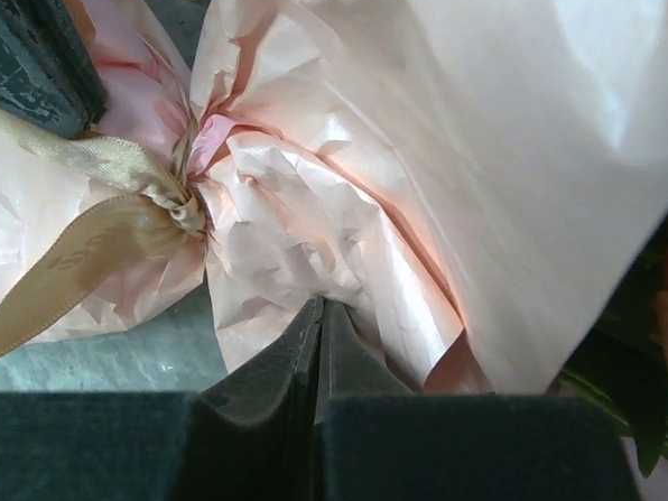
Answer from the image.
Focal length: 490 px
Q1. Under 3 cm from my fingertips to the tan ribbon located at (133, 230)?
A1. no

